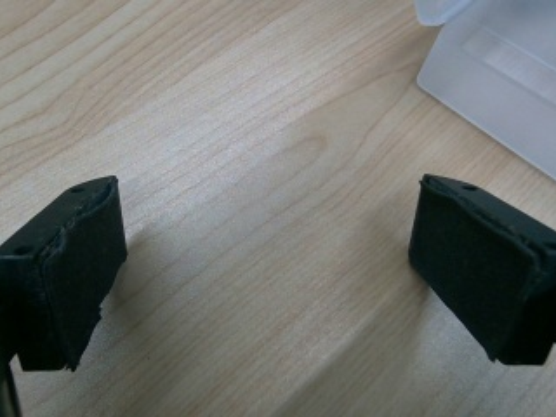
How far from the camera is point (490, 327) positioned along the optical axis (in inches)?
2.95

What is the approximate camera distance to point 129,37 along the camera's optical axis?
131 mm

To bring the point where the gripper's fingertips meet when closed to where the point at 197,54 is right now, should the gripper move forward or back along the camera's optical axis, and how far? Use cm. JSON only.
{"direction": "forward", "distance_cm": 1.8}

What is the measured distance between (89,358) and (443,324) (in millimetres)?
89

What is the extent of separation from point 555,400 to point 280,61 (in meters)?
0.123

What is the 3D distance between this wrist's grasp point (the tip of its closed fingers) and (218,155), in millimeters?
29

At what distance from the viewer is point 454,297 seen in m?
0.084

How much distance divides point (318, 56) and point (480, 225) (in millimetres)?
87

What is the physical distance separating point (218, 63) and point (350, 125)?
51 mm

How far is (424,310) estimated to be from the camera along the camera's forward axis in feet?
0.334

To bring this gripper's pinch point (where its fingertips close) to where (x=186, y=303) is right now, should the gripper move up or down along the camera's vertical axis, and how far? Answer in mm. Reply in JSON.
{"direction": "down", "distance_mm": 18}

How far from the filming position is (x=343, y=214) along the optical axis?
11.1cm

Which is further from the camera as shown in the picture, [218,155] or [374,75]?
[374,75]

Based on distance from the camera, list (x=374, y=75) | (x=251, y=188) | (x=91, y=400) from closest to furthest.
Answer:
1. (x=91, y=400)
2. (x=251, y=188)
3. (x=374, y=75)

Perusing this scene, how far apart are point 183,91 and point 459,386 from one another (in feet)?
0.378

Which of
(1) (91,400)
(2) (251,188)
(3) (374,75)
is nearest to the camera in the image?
(1) (91,400)

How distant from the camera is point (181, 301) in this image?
9.5 centimetres

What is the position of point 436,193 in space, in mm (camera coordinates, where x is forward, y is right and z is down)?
(86, 34, -3)

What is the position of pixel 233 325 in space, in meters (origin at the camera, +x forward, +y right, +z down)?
(0.094, -0.011, 0.030)

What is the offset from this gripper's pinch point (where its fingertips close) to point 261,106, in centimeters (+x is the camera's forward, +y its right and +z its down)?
(1.1, -0.5, -4.0)

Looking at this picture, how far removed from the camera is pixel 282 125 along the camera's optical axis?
0.122m

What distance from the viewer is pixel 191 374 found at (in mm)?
88

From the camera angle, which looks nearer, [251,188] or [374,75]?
[251,188]

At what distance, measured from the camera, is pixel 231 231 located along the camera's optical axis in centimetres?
10.5

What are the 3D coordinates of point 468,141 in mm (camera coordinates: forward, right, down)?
(126, 60, -21)

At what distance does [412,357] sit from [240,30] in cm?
12.0

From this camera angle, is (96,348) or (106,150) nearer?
(96,348)
